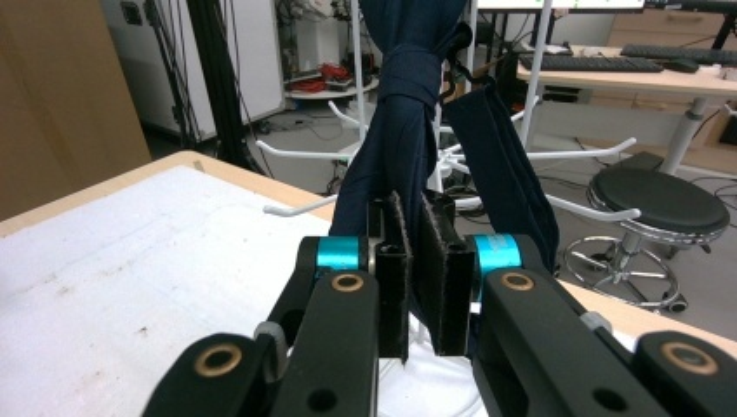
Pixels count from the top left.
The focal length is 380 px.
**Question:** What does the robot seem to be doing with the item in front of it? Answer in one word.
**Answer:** Hanging

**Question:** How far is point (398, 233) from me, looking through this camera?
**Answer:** 3.6 inches

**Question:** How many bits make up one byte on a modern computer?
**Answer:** Eight bits

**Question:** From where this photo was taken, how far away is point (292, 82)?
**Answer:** 114.6 inches

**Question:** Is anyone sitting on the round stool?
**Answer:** No, it's empty.

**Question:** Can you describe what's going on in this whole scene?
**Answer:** A black two-fingered gripper with teal parts is at a piece of dark navy fabric beside a white rack with several arms. The rack stands on a table with a white surface. Behind it are a round black stool, a desk with keyboards, and some cluttered equipment and cables.

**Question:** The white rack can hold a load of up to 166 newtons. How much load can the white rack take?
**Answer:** The white rack can hold up to 166 newtons.

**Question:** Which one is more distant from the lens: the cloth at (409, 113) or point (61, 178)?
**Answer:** point (61, 178)

